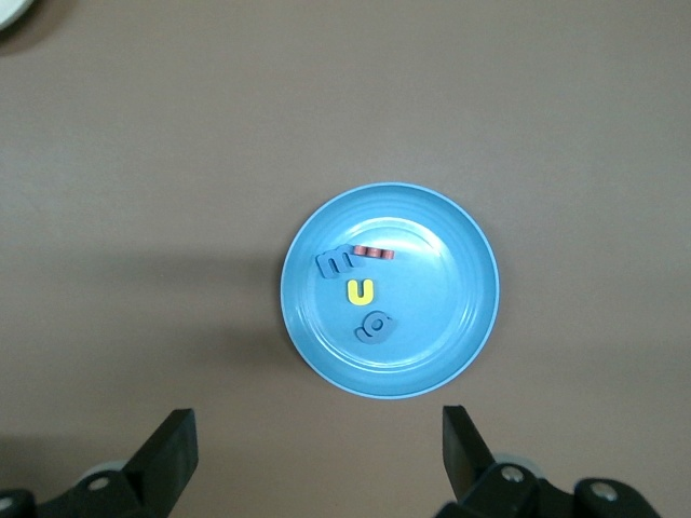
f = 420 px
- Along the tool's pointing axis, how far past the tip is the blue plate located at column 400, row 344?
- 22.8 cm
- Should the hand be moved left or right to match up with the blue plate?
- right
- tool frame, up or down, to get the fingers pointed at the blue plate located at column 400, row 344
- down
